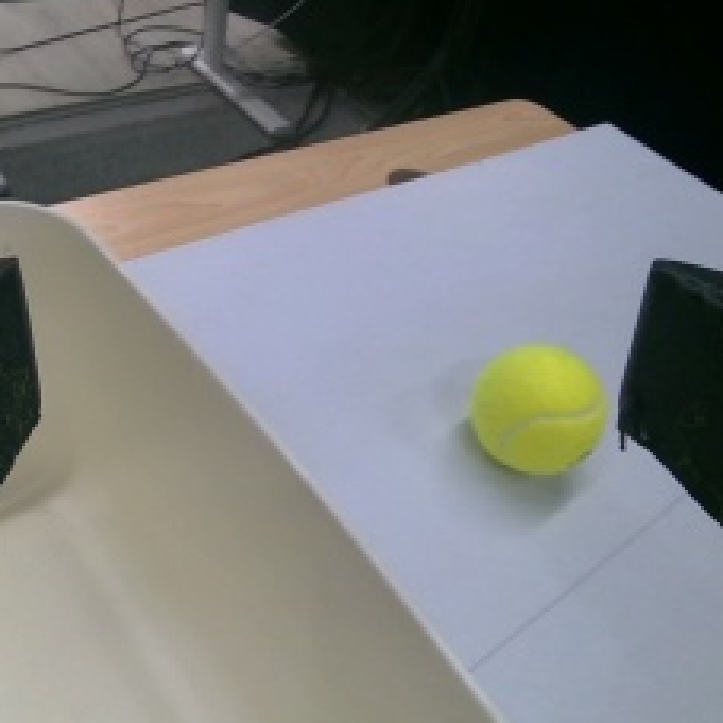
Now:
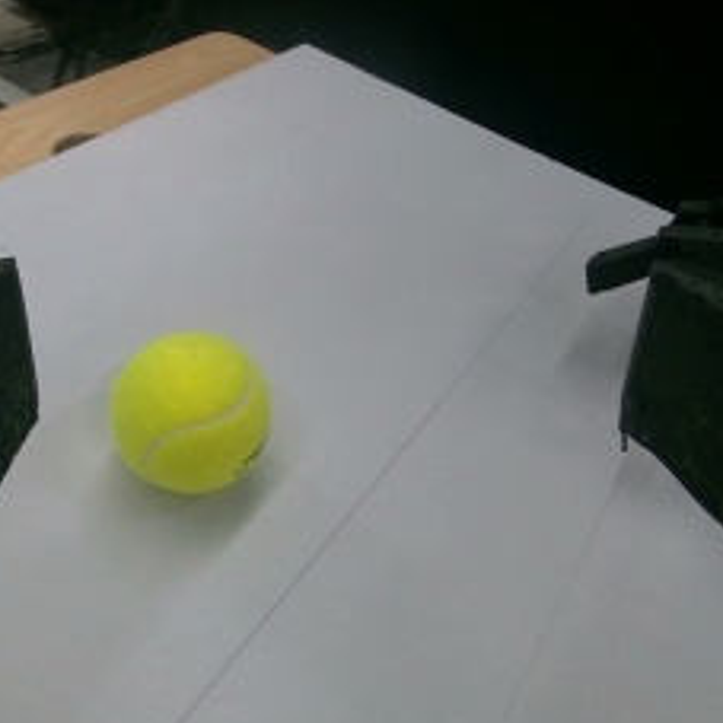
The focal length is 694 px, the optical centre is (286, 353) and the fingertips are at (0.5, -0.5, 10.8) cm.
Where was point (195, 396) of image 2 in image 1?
[562, 395]
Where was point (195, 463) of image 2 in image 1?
[550, 447]
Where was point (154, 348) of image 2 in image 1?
[526, 351]
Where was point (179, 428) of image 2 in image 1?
[546, 417]
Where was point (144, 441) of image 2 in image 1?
[513, 422]
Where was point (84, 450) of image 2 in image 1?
[433, 423]
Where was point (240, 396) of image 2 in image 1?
[595, 403]
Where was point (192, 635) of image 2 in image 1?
[521, 581]
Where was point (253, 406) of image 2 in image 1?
[601, 413]
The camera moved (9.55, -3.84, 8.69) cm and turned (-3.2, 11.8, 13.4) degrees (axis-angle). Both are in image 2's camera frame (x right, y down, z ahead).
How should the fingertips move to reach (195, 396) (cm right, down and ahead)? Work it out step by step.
In image 1: (562, 395)
Lens distortion: small
Without the rotation = (562, 395) rotated by (3.2, -11.8, -13.4) degrees = (406, 310)
Shift in x = 406 − 195 = 211 px
Pixels from centre = 406 − 286 = 120 px
Depth = (focal length × move right − pixels from centre × move ahead) ÷ shift = (694 × 9.55 − 120 × 8.69) ÷ 211 = (6627.7 − 1042.8) ÷ 211 = 5584.9 ÷ 211 = 26.5 cm
Right of the camera = (x − centre x) × depth ÷ focal length = (195 − 286) × 26.5 ÷ 694 = -3.5 cm
Down from the camera = (y − centre y) × depth ÷ focal length = (396 − 353) × 26.5 ÷ 694 = 1.6 cm
Offset = (right, down, depth) − fingertips = (-3.5, 1.6, 26.5) − (0.5, -0.5, 10.8) = (-4.0, 2.1, 15.7) cm
Between the fingers? no
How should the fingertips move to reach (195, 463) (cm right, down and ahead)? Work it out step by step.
In image 1: (550, 447)
Lens distortion: small
Without the rotation = (550, 447) rotated by (3.2, -11.8, -13.4) degrees = (406, 360)
Shift in x = 406 − 195 = 211 px
Pixels from centre = 406 − 286 = 120 px
Depth = (focal length × move right − pixels from centre × move ahead) ÷ shift = (694 × 9.55 − 120 × 8.69) ÷ 211 = (6627.7 − 1042.8) ÷ 211 = 5584.9 ÷ 211 = 26.5 cm
Right of the camera = (x − centre x) × depth ÷ focal length = (195 − 286) × 26.5 ÷ 694 = -3.5 cm
Down from the camera = (y − centre y) × depth ÷ focal length = (463 − 353) × 26.5 ÷ 694 = 4.2 cm
Offset = (right, down, depth) − fingertips = (-3.5, 4.2, 26.5) − (0.5, -0.5, 10.8) = (-4.0, 4.7, 15.7) cm
Between the fingers? no
